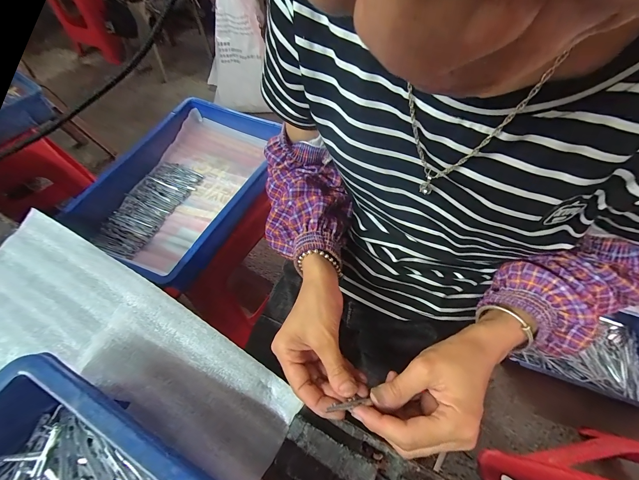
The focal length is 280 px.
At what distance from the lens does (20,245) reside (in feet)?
1.121

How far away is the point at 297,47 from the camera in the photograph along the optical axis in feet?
0.745

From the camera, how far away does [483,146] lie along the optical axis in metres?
0.198

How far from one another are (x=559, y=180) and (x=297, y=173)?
0.903ft

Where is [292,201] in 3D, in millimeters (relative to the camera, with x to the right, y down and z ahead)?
(-33, -46, 337)

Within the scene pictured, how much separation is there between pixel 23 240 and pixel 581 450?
1.138m

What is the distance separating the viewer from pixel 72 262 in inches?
13.18

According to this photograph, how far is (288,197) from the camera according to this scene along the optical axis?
35.0 cm

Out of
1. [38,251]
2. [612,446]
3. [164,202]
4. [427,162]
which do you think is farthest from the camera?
[612,446]

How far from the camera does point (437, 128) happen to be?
0.208 m

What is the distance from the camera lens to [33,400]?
0.764 ft

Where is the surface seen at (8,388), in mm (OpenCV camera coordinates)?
(-243, 115, 215)

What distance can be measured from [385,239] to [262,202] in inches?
13.56

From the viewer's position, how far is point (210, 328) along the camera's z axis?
300 mm

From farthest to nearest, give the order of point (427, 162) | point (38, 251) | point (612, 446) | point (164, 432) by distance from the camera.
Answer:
point (612, 446) → point (38, 251) → point (164, 432) → point (427, 162)

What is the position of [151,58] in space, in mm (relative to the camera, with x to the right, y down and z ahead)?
(-996, -1074, 1636)

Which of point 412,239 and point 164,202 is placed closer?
point 412,239

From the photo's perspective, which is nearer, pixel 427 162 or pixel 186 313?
pixel 427 162

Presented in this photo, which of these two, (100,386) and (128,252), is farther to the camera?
(128,252)

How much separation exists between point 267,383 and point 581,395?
1025 millimetres

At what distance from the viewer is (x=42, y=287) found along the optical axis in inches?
12.76

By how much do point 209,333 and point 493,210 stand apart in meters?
0.299

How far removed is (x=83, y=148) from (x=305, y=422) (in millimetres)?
1433
